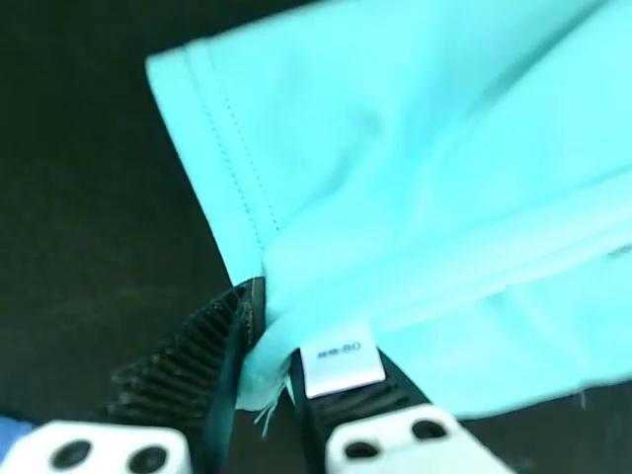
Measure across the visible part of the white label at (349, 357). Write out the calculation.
True span ≈ 1.7 cm
Edges: (303, 369), (377, 351)
Apparent span = √((377 − 303)² + (369 − 351)²) = 76 px
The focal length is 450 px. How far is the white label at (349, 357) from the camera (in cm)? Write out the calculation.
Depth = focal length × true span ÷ apparent span = 450 × 1.7 ÷ 76 = 10.1 cm
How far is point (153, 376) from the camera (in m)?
0.089
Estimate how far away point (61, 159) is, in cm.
15.3
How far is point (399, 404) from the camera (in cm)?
8.5
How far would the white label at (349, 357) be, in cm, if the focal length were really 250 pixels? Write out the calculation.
Depth = focal length × true span ÷ apparent span = 250 × 1.7 ÷ 76 = 5.6 cm
